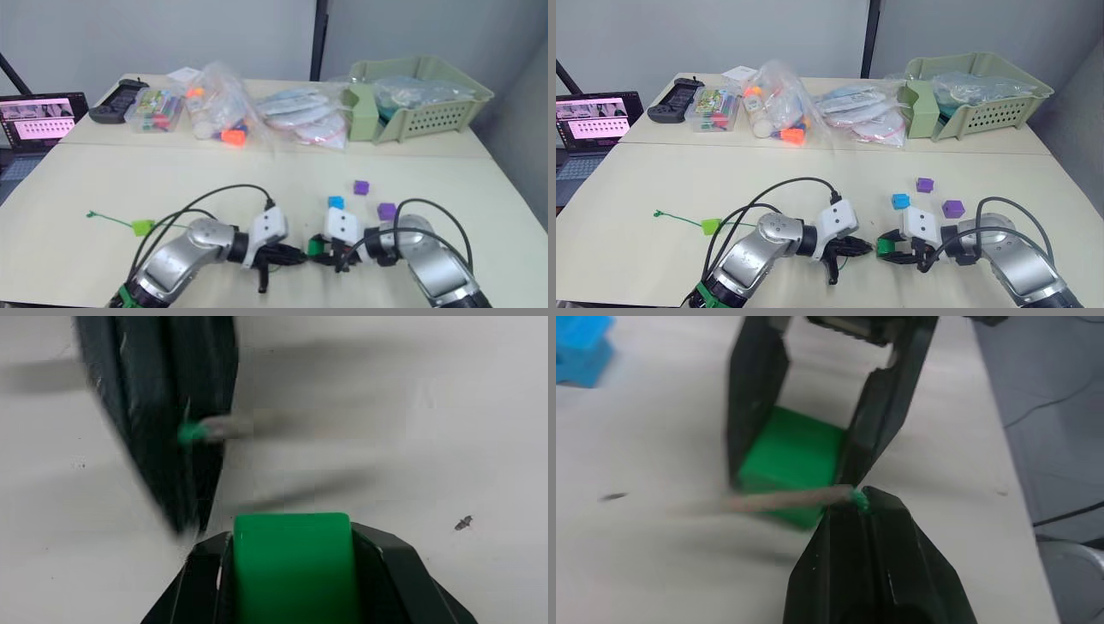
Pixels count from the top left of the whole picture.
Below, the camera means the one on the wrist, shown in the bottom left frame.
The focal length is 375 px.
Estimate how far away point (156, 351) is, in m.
0.075
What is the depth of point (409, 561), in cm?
7.0
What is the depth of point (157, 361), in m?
0.075
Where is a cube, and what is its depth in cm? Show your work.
Location: (294, 578)
Endpoints: (237, 583), (355, 580)
Size in pixels = sqrt((355 - 237)^2 + (583 - 580)^2) = 118 px
Real size ≈ 2.5 cm
Depth = focal length * real size / size in pixels = 375 * 2.5 / 118 = 7.9 cm
